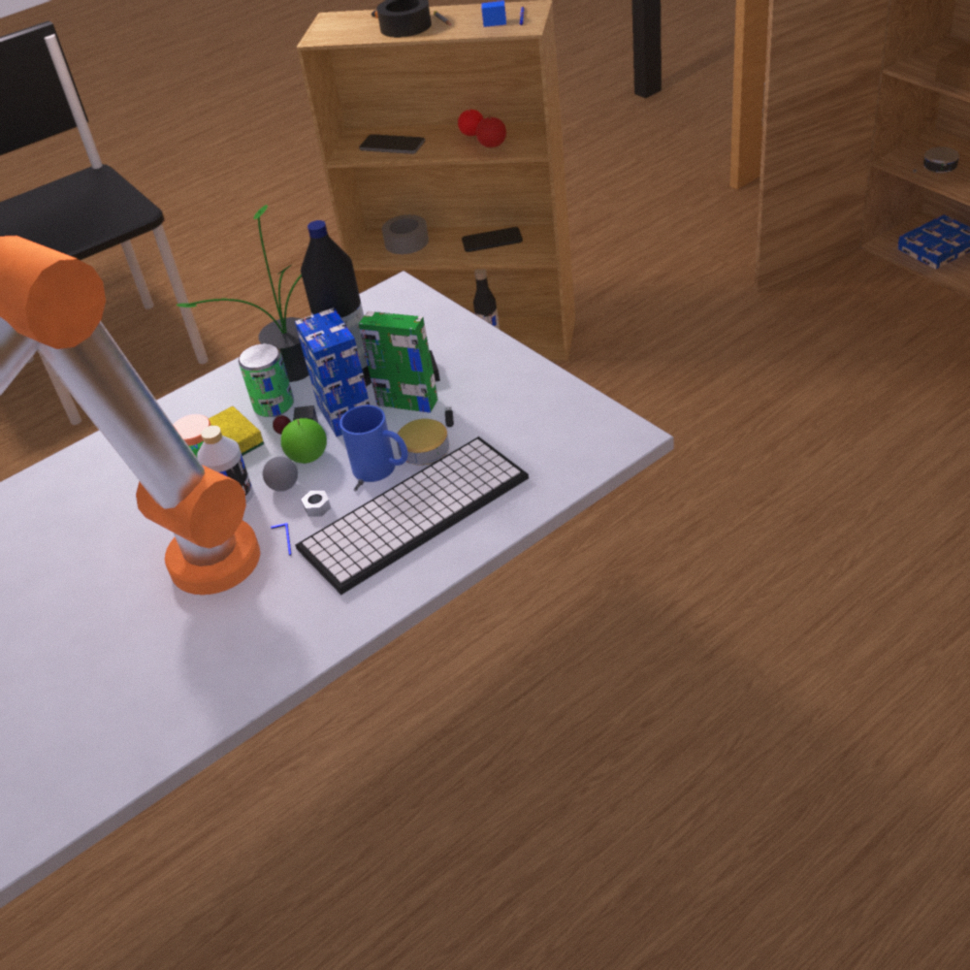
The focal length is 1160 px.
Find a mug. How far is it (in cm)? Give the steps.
Position in the image: (370, 443)
Edges: (365, 405), (384, 477)
Size in pixels = sqrt((384 - 365)^2 + (477 - 405)^2) = 74 px
Actual size: about 12.0 cm
Distance from the camera = focal length * actual size / size in pixels = 1160 * 12.0 / 74 = 188.1 cm
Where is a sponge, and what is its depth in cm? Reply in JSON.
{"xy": [238, 429], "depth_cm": 197.2}
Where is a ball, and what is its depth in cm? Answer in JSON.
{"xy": [280, 424], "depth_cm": 197.3}
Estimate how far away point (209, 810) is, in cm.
216.4
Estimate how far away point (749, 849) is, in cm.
198.5
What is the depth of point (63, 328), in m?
1.34
